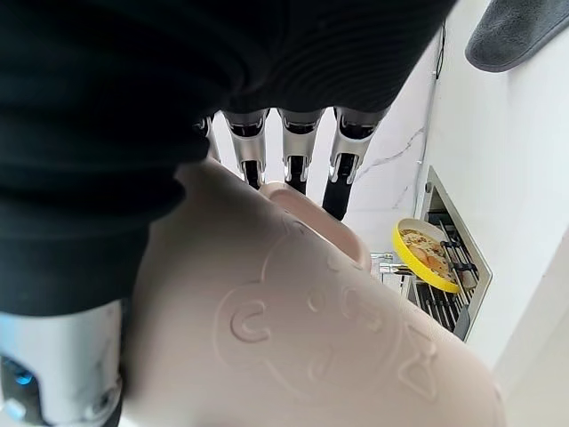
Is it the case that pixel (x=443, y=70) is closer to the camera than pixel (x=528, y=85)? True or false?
false
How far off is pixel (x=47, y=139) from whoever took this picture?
Close to 4.0cm.
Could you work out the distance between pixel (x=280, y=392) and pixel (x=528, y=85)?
Somewhere around 41.5cm.
